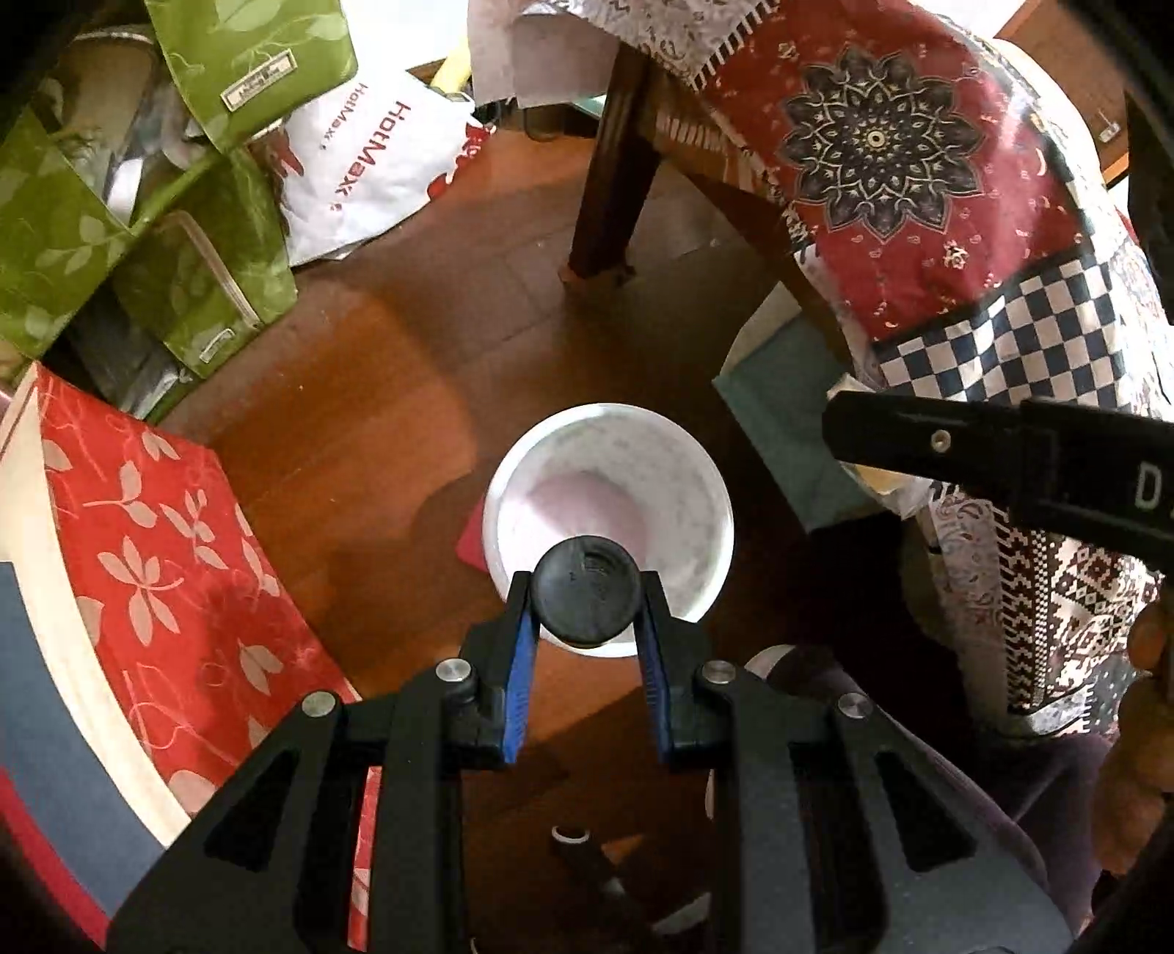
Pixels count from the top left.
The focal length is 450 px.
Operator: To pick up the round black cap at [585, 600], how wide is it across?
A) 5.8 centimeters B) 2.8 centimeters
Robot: B
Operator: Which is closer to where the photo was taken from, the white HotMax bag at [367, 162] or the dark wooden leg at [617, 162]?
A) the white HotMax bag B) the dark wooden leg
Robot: B
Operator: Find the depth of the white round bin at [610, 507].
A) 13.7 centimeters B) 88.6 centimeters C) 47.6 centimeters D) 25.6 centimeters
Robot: C
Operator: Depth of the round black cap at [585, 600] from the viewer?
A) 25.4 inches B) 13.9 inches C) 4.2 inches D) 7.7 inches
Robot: C
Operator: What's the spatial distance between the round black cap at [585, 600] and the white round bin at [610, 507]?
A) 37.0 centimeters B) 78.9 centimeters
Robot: A
